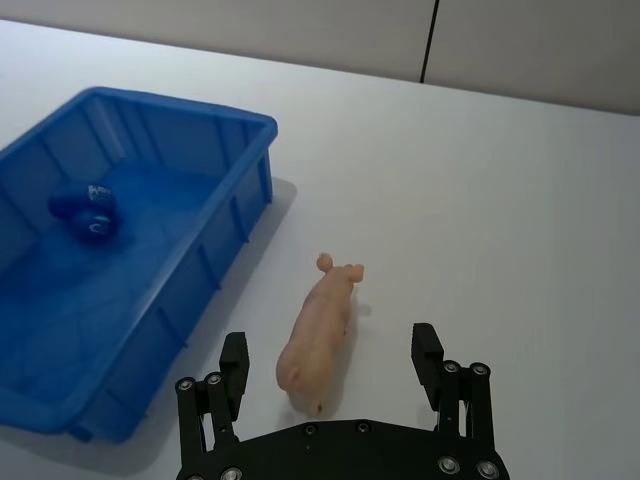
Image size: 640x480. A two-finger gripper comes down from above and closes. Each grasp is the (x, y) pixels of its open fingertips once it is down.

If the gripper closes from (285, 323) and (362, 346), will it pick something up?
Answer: Yes

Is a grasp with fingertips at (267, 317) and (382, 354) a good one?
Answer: Yes

